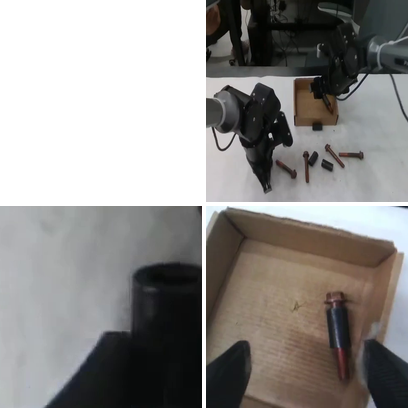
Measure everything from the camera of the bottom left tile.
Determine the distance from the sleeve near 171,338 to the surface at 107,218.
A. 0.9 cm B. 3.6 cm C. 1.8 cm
B
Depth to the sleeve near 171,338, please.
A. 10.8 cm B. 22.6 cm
A
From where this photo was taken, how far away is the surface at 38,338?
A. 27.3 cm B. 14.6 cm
B
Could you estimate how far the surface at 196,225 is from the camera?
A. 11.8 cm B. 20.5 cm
A
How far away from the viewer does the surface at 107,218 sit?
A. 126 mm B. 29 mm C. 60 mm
A
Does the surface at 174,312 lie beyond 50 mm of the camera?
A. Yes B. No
A
